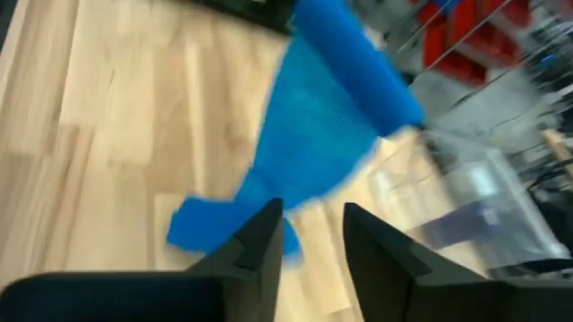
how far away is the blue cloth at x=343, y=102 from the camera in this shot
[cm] 13.6 centimeters.
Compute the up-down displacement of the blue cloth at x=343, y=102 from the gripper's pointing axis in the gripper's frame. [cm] Up by 3.4 centimeters.
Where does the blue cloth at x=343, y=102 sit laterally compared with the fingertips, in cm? Right by 1.5 centimeters.
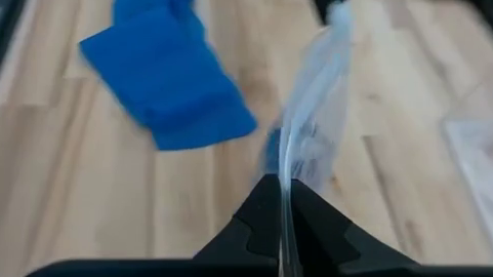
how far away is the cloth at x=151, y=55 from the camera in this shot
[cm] 34.4 centimeters.
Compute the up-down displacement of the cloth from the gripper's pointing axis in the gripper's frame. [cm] Up by 0.9 centimeters.
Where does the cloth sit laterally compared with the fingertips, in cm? Left by 11.6 centimeters.
